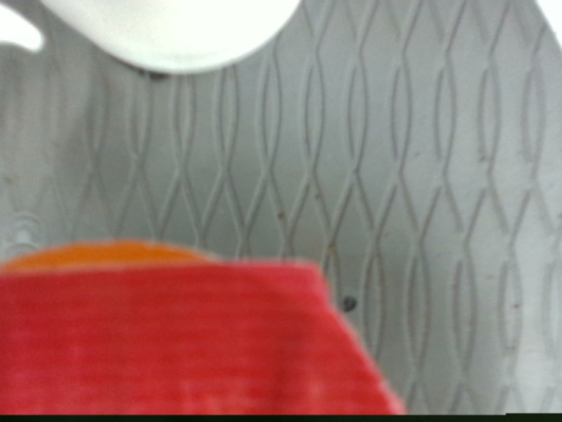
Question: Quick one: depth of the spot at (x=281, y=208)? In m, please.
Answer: 0.12

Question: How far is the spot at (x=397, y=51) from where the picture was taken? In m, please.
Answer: 0.12

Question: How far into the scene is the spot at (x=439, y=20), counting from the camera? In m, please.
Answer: 0.12

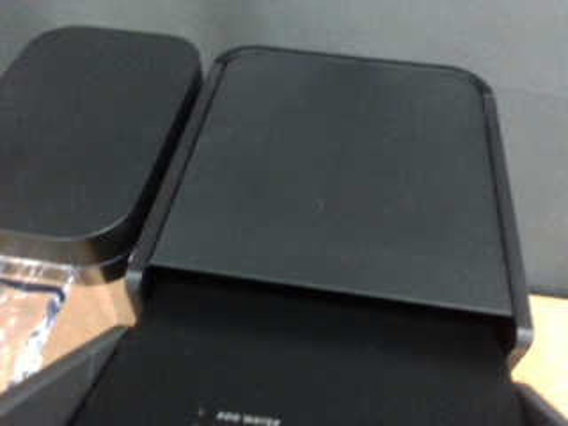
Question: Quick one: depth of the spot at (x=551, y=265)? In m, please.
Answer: 0.52

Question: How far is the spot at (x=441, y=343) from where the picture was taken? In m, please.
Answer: 0.15

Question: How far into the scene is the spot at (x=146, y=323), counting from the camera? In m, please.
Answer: 0.15

